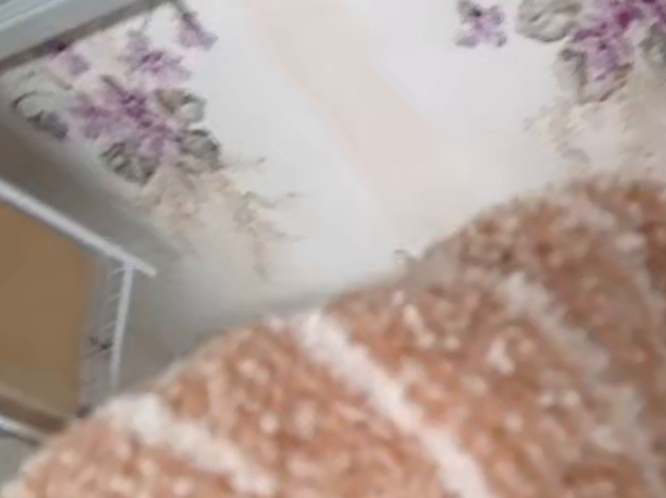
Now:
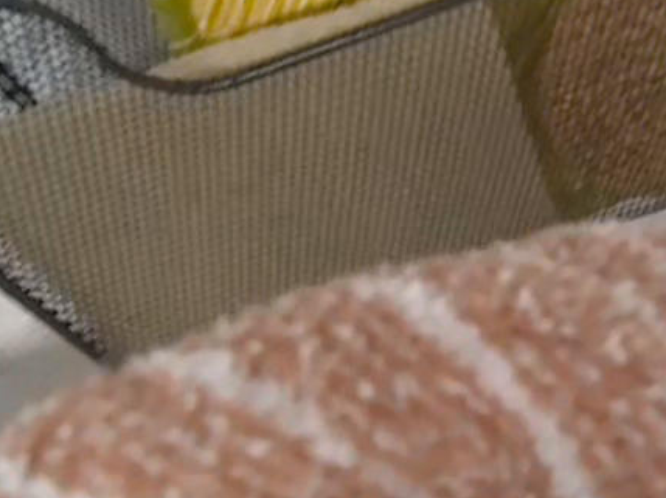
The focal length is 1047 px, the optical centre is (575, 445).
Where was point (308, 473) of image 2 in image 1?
moved
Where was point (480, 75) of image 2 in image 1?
out of view
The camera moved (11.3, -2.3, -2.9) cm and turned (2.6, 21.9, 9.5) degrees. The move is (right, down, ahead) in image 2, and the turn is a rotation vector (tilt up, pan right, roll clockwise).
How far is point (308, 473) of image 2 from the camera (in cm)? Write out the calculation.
In image 1: it moved, so can't triangulate
Depth by eye ≈ 8.4 cm
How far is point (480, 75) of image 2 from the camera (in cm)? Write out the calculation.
In image 1: out of view, so can't triangulate
Depth by eye ≈ 28.8 cm
